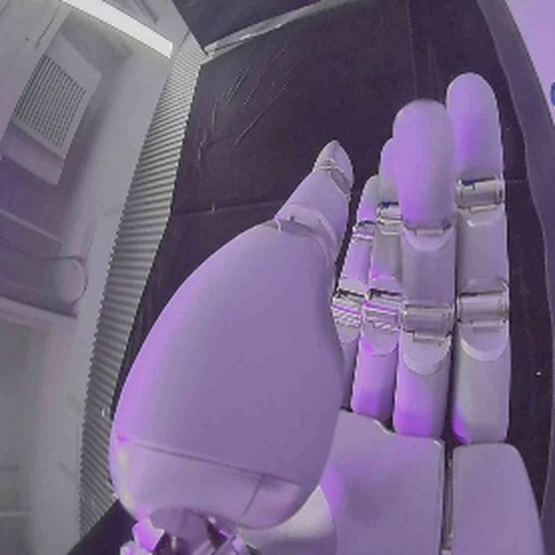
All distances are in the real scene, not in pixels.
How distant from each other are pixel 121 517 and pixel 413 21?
5.587 ft

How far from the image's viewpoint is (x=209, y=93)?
1.21 m

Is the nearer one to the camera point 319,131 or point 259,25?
point 319,131

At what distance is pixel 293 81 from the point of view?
0.95m

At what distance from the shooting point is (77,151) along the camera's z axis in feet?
5.49

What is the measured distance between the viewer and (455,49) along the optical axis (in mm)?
647

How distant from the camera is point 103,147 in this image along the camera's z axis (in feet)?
5.40

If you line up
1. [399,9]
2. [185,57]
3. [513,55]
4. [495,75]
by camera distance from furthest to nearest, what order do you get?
[185,57]
[399,9]
[495,75]
[513,55]

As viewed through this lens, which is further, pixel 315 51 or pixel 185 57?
pixel 185 57

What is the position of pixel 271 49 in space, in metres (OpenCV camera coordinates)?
(-0.042, -0.838, 1.067)

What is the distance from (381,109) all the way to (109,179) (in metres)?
1.65

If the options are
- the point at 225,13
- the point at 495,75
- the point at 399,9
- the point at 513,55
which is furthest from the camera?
the point at 225,13

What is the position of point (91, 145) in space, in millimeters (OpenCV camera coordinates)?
(-1423, -765, 1679)

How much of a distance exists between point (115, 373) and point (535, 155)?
1.51m

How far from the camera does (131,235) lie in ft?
4.28

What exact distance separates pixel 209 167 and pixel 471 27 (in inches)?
43.79

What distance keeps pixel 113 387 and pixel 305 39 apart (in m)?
1.55

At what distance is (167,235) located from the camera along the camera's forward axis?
1.11 metres

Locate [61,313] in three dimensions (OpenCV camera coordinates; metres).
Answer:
(-1.401, 0.207, 1.444)

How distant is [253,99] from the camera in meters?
1.03

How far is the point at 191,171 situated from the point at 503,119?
3.881 ft

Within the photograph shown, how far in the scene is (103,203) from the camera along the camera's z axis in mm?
1518

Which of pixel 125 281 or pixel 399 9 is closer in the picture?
pixel 399 9
